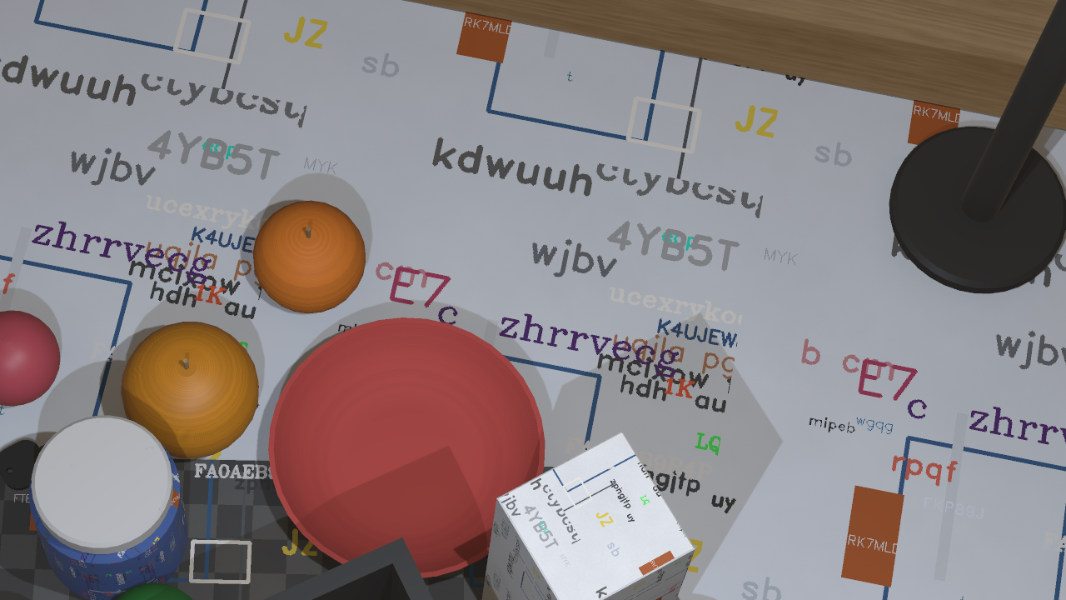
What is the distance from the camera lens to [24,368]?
1540 mm

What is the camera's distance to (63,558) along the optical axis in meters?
1.476

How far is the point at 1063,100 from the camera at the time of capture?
2447mm

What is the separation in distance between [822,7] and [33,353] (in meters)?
1.106

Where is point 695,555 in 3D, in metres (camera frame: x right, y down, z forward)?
(0.092, 0.144, 1.571)

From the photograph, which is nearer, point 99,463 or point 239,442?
point 99,463

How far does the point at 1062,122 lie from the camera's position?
8.003 feet

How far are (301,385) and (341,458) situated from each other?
4.7cm

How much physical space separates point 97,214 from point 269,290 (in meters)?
0.124

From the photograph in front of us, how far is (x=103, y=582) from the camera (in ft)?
4.907

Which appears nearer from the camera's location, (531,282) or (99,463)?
(99,463)

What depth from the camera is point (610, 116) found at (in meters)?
1.672

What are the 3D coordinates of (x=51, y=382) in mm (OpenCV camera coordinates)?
(-269, 46, 1560)

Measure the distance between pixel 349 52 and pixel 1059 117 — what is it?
3.125 feet

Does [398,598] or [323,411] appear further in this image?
[323,411]

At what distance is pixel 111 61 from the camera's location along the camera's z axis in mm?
1667

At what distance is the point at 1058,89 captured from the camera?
1.486 meters
